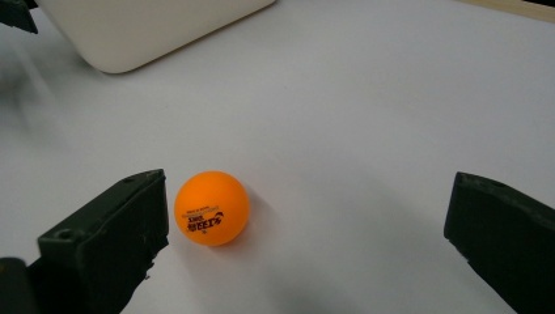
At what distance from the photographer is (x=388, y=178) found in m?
0.176

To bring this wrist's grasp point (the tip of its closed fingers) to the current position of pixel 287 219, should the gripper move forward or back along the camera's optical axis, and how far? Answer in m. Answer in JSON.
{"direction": "forward", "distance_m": 0.055}

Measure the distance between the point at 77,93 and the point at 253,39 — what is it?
182mm

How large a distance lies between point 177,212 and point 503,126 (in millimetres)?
216

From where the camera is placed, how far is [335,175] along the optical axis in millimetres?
183

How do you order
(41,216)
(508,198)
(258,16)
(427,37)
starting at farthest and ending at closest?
(258,16) → (427,37) → (41,216) → (508,198)

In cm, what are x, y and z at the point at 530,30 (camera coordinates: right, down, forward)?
(23.9, -11.9, 26.7)

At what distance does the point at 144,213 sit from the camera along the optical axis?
0.208ft

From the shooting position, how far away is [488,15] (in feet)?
0.966

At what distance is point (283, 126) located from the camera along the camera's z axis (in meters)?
0.217

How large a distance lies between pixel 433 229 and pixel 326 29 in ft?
0.780

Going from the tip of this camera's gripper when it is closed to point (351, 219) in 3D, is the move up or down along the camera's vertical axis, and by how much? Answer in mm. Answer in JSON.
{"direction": "down", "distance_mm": 29}

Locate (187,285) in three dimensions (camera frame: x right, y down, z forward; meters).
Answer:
(-0.047, 0.067, 0.148)

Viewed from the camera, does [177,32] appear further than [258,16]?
No

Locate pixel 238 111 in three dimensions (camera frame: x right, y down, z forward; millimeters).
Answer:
(-31, -37, 233)

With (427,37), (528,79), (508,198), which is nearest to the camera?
(508,198)

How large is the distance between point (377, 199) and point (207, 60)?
21.5 centimetres

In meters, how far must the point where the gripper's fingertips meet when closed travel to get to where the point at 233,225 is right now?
0.052

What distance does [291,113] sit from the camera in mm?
226

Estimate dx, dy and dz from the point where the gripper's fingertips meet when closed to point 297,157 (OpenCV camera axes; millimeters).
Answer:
(5, -6, 84)

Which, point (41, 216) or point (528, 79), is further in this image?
point (528, 79)

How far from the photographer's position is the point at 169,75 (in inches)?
10.93

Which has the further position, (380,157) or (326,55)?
(326,55)

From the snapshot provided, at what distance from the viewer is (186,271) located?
15.3 cm

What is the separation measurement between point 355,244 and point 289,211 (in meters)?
0.041

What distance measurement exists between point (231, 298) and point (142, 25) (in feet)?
0.813

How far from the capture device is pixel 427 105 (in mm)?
213
